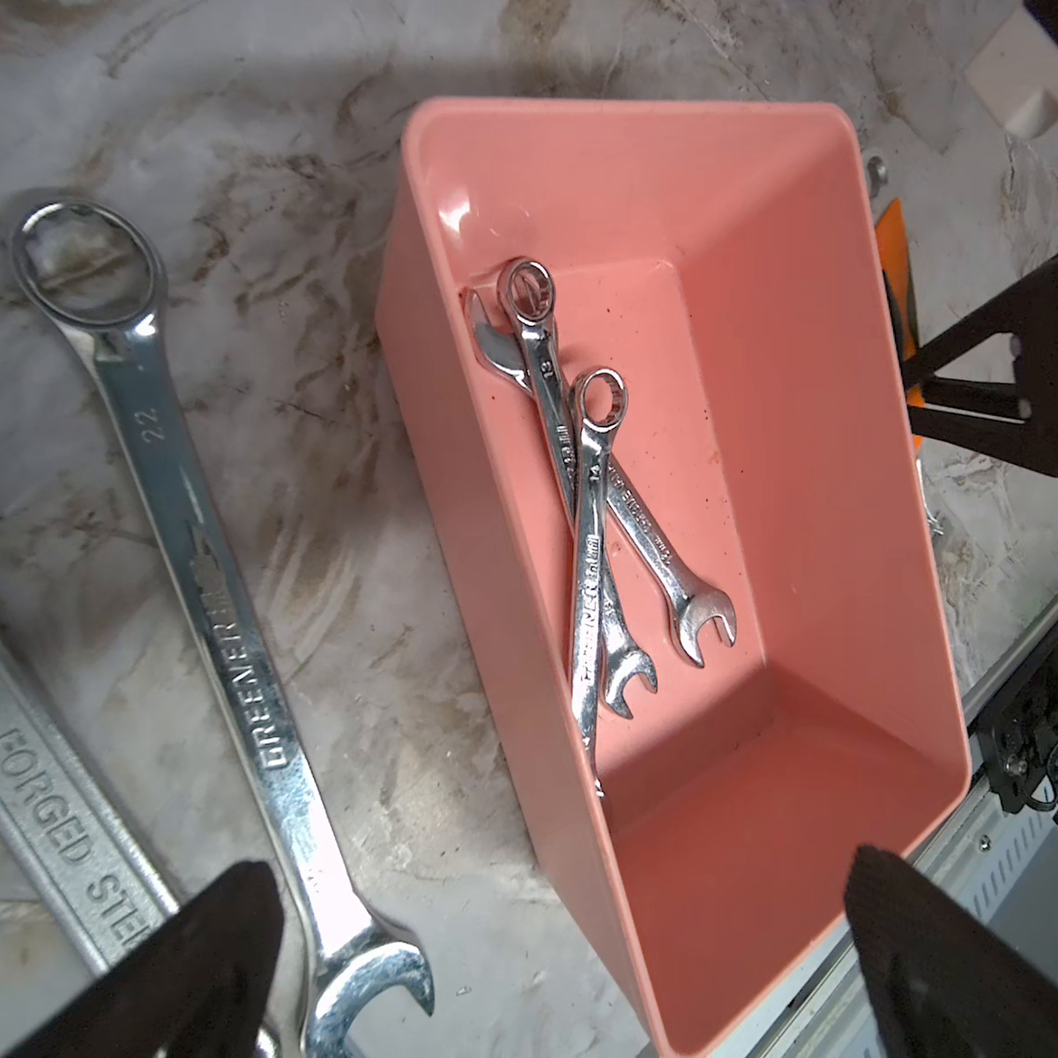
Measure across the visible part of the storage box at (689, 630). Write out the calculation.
Actual size ≈ 23.0 cm
Endpoints: (594, 102), (756, 1000)
Apparent size = √((756 - 594)² + (1000 - 102)²) = 912 px
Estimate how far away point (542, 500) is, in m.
0.227
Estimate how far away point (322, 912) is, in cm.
18.8
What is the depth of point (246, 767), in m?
0.178
